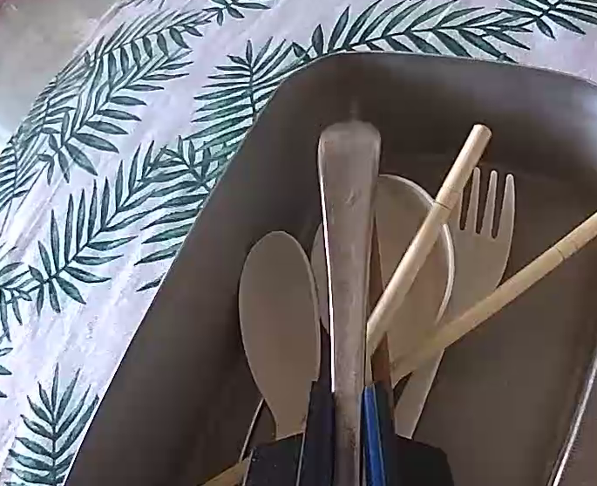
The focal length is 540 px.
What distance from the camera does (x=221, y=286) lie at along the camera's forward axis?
177 millimetres

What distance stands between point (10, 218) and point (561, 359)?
0.324 m

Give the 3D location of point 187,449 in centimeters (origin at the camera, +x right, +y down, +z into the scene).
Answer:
(-3.9, 7.0, 17.3)

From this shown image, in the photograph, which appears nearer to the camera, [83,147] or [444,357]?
[444,357]

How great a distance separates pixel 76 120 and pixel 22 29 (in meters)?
0.291

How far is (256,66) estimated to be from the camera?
0.289 metres

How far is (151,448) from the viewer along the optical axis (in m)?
0.159

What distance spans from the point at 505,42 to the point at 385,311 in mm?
168

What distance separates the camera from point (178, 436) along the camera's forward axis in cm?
16.9

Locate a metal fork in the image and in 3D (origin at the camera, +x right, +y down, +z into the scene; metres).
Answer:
(347, 237), at (0.013, -0.001, 0.140)

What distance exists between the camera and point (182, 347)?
16.7 cm

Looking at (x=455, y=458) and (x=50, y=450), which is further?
(x=50, y=450)

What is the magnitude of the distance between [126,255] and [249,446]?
11.8cm

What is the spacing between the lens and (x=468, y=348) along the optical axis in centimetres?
16.5

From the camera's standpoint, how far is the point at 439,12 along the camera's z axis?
259mm

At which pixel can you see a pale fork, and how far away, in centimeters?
[485, 237], 16.9 centimeters

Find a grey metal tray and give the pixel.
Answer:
(576, 115)

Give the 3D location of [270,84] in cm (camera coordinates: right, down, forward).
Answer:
(-1.5, -8.3, 27.2)

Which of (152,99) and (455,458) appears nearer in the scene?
(455,458)

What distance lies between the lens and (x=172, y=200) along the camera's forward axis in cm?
25.9
